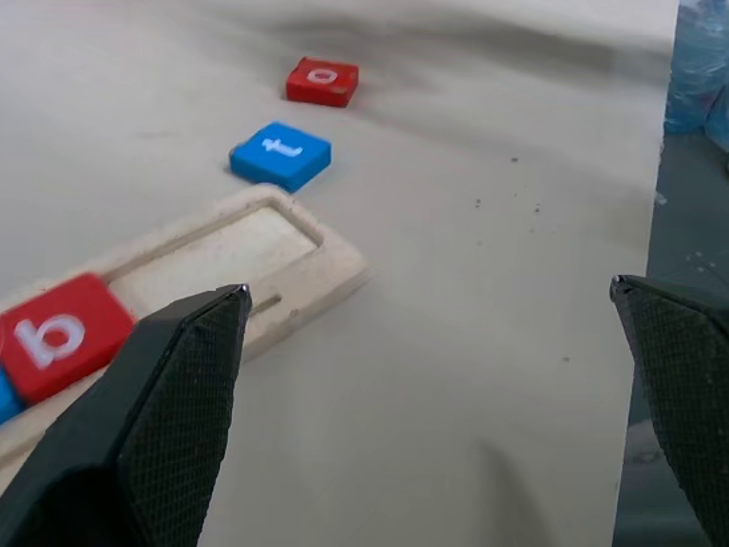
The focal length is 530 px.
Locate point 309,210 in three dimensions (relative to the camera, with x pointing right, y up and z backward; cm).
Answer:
(-2.0, 2.4, -19.8)

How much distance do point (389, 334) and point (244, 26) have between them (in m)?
0.25

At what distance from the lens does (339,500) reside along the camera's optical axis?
0.397 feet

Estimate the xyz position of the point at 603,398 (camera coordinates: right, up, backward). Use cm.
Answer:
(6.6, -3.5, -14.3)

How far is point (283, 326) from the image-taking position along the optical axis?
0.500 ft

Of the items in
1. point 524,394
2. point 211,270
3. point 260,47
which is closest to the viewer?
point 524,394

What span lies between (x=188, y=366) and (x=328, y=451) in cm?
6.4

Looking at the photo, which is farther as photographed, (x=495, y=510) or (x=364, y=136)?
(x=364, y=136)

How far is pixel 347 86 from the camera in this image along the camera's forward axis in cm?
25.2

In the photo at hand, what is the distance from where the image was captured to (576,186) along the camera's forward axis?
21.7 cm

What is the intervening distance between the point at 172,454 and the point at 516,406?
0.10m

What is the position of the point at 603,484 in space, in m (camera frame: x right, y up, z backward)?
(0.058, -0.052, -0.125)

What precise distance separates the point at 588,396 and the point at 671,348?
6.7cm

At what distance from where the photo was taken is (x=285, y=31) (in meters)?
0.32

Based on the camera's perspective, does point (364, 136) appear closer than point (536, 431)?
No

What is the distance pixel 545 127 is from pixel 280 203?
5.51 inches

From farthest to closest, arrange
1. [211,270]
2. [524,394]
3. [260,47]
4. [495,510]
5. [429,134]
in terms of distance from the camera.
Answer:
[260,47], [429,134], [211,270], [524,394], [495,510]

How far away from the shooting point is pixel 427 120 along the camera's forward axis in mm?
250

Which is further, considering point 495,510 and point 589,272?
point 589,272

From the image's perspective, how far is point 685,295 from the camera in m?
0.08

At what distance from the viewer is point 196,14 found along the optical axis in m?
0.33

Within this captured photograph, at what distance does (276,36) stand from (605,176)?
202 mm

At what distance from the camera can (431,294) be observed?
6.66 inches
